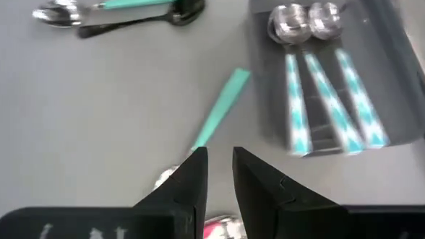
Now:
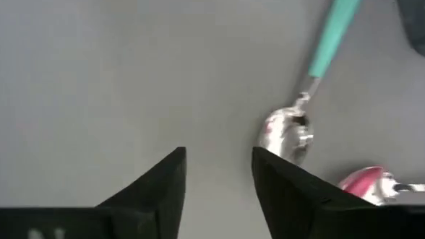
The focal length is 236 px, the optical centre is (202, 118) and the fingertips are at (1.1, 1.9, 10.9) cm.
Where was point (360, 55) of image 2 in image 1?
[231, 137]
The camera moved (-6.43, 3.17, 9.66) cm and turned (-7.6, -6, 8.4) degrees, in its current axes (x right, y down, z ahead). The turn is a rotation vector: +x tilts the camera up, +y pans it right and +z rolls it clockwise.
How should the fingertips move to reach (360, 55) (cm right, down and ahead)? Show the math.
Same point in image 1: (231, 137)
Lens distortion: small
Without the rotation = (231, 137) rotated by (7.6, 6, -8.4) degrees = (257, 99)
Disparity in x = 257 - 360 = -103 px
Pixels from centre = 257 - 202 = 55 px
Depth = (focal length * move right - pixels from centre * move ahead) / disparity = (236 * (-6.43) - 55 * 9.66) / (-103) = (-1517.48 - 531.3) / (-103) = -2048.78 / (-103) = 19.9 cm
Right of the camera ≈ 13.5 cm
Down from the camera ≈ -5.4 cm
Offset = (right, down, depth) - fingertips = (13.5, -5.4, 19.9) - (1.1, 1.9, 10.9) = (12.4, -7.3, 9.0) cm
Is that point where the fingertips would close? no
